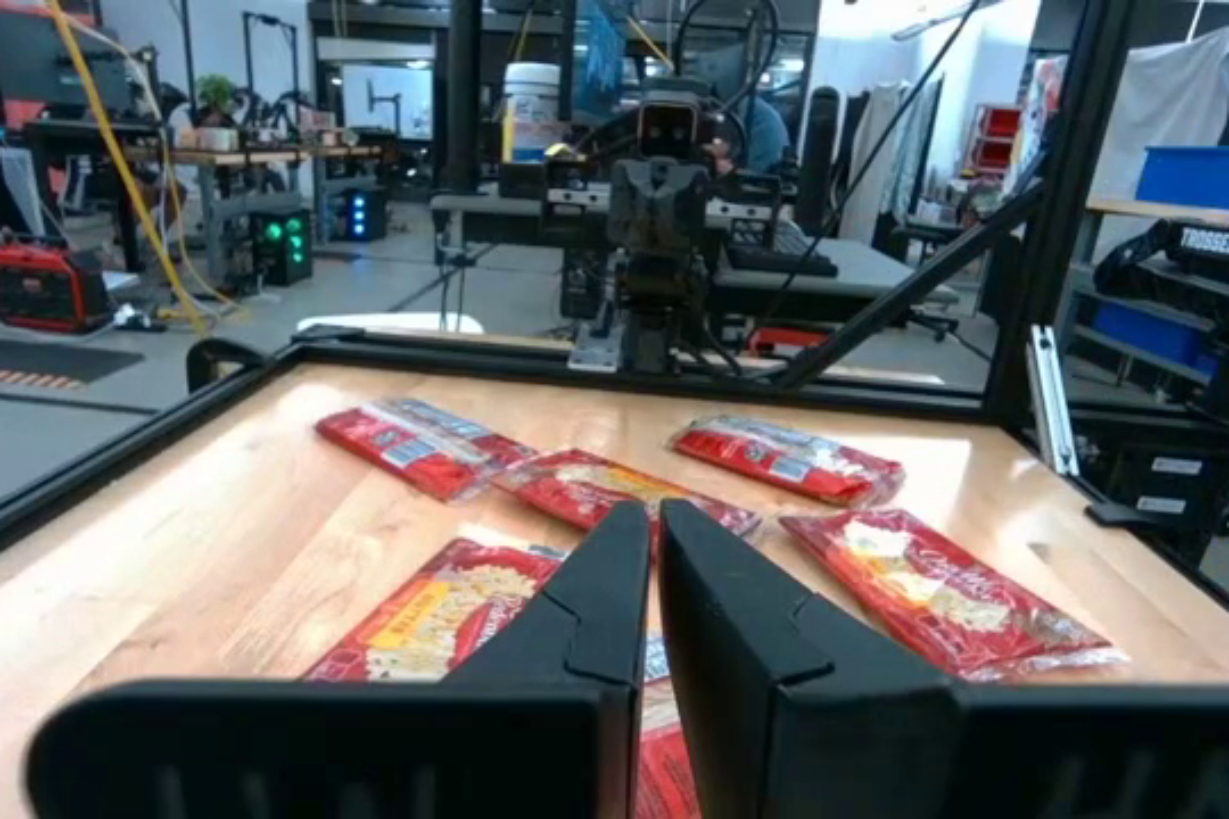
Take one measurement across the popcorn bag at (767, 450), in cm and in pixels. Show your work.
Physical span: about 17.0 cm
Edge pixels: (690, 425), (893, 493)
Span in the image = sqrt((893 - 690)^2 + (493 - 425)^2) = 214 px
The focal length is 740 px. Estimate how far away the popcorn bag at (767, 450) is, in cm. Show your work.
Depth = focal length * physical span / span in the image = 740 * 17.0 / 214 = 58.8 cm
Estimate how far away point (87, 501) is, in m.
0.46
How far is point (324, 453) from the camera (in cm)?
56.1
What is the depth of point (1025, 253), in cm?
68.8
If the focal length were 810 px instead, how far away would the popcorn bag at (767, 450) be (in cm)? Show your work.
Depth = focal length * physical span / span in the image = 810 * 17.0 / 214 = 64.3 cm
